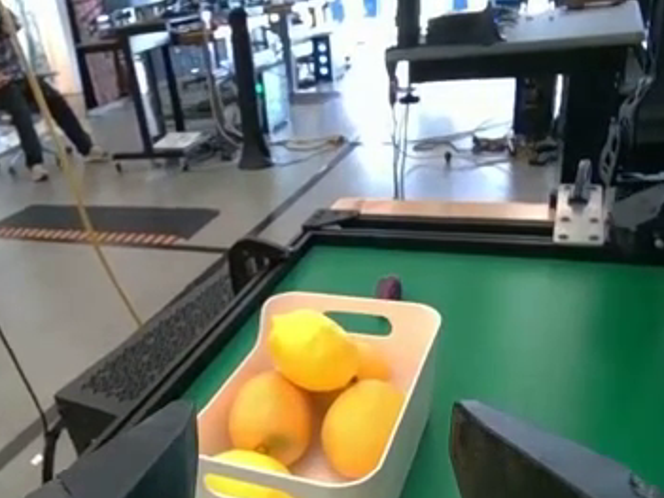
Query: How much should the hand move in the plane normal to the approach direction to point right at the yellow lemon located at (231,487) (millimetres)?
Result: Left: 33 millimetres, down: 146 millimetres.
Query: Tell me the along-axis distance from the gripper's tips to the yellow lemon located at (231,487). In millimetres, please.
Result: 199 millimetres.
